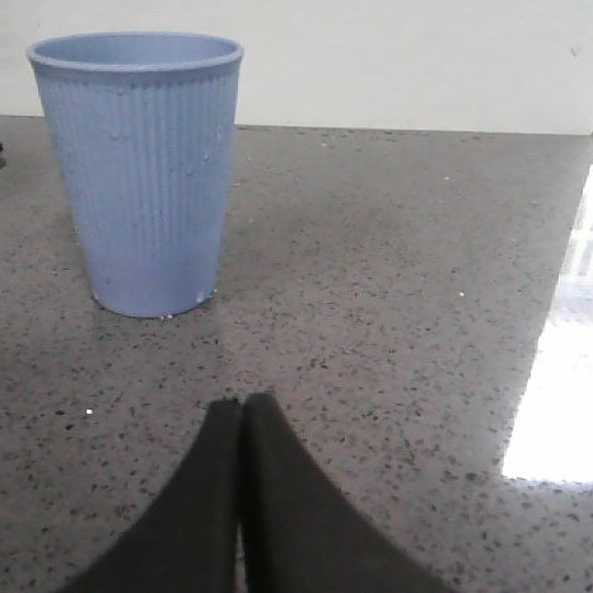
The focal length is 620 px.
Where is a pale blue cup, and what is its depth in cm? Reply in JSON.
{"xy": [139, 173], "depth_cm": 23.2}
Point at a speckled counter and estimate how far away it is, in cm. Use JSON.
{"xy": [396, 302], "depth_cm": 28.7}
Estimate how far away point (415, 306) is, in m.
0.285
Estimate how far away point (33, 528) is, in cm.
17.6
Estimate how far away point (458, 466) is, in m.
0.199
